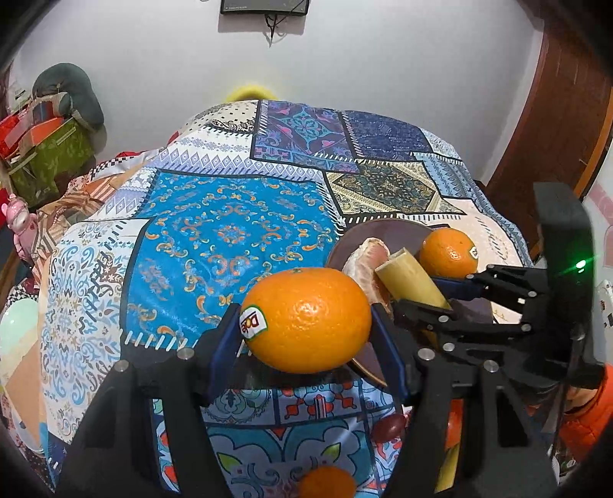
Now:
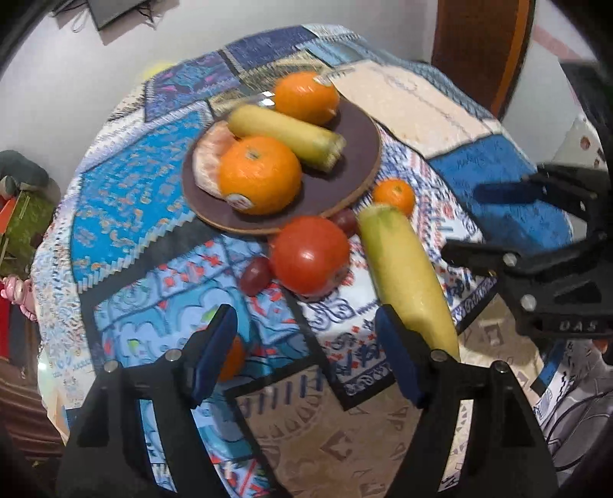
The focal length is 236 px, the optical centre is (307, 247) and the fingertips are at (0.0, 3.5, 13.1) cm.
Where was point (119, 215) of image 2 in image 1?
[214, 279]
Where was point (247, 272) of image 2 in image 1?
[386, 426]
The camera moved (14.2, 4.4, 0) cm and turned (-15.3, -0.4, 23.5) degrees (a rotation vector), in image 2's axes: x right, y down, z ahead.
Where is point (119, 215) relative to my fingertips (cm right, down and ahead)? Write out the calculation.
In image 1: (214, 279)
Lens distortion: too large to triangulate
Estimated depth ≈ 20.3 cm
Right of the camera ≈ -21.4 cm
Down from the camera ≈ -3.5 cm
Offset = (right, down, depth) - fingertips = (-21.4, -3.5, 20.3) - (0.0, 3.5, 13.1) = (-21.4, -7.0, 7.2) cm
Is that point where the fingertips would close? no
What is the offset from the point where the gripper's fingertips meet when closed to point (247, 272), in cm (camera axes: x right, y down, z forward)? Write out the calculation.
In image 1: (386, 426)
Lens distortion: too large to triangulate
Estimated depth ≈ 15.3 cm
Right of the camera = (x - centre x) * depth / focal length = (247 - 307) * 15.3 / 236 = -3.9 cm
Down from the camera = (y - centre y) * depth / focal length = (272 - 247) * 15.3 / 236 = 1.6 cm
Offset = (right, down, depth) - fingertips = (-3.9, 1.6, 15.3) - (0.0, 3.5, 13.1) = (-3.9, -1.9, 2.2) cm
Is that point where the fingertips would close? no
